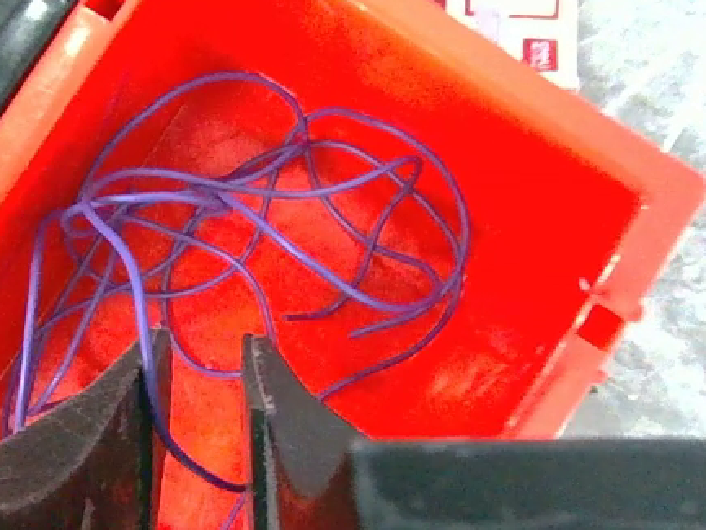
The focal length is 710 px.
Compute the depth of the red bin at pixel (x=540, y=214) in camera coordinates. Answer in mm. It's roughly 166 mm from the lens.
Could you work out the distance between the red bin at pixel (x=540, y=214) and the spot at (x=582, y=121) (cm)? ~2.9 cm
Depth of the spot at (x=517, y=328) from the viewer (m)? I'd estimate 0.209 m.
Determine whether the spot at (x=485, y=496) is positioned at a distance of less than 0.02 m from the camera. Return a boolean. false
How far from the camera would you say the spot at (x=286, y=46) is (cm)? Approximately 16.3 cm.
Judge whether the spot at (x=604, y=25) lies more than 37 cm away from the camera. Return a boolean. false
